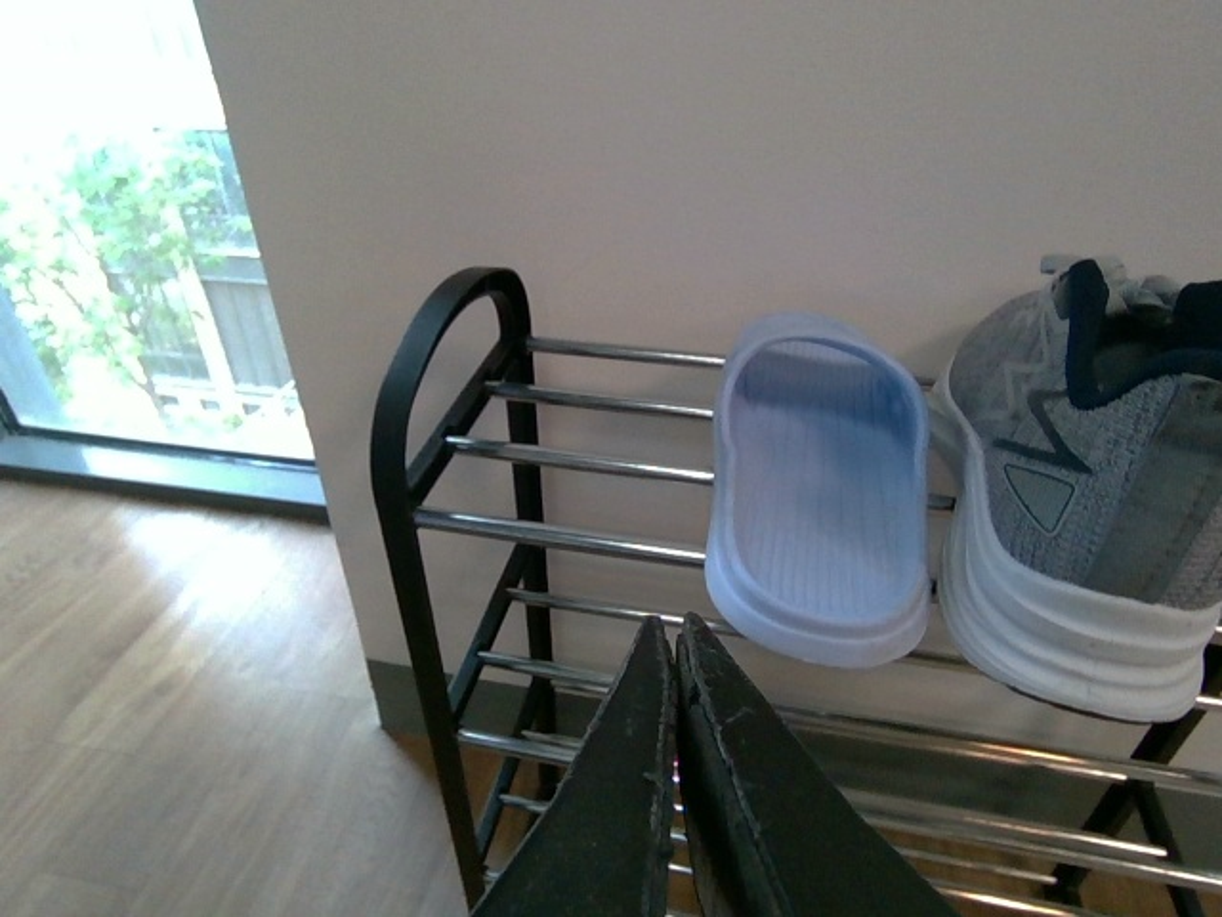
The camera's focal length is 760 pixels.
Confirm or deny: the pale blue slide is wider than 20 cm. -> No
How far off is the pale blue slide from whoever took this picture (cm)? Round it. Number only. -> 28
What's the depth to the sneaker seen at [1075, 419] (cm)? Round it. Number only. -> 24
